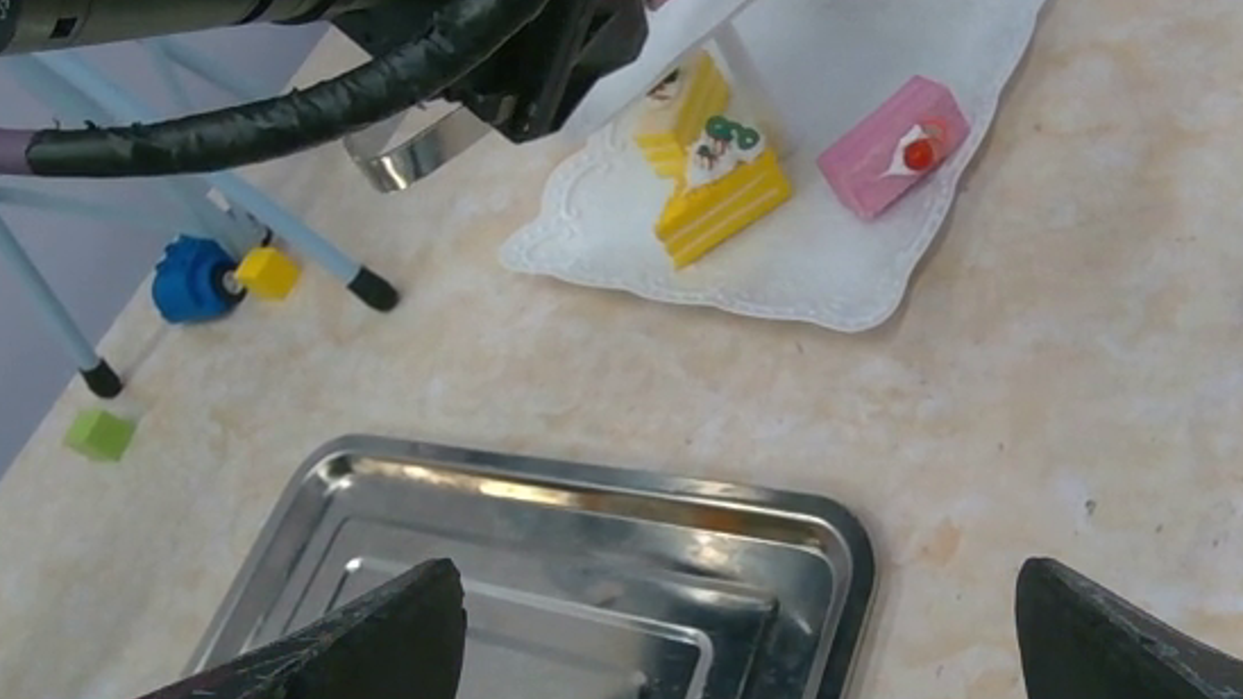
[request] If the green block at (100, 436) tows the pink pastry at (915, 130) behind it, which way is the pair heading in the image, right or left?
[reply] left
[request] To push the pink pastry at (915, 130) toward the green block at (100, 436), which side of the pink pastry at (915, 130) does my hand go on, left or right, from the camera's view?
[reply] right
